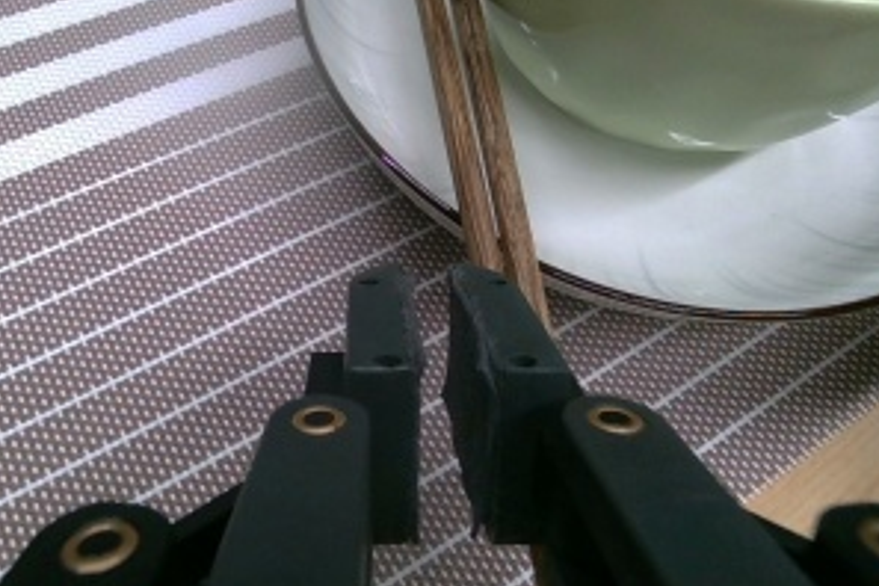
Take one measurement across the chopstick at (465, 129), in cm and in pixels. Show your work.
True size ≈ 1.2 cm
Edge pixels: (444, 134), (505, 121)
Size in the image = √((505 − 444)² + (134 − 121)²) = 62 px
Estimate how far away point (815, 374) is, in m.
0.15
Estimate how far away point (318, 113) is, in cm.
17.5
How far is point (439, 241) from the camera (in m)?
0.16
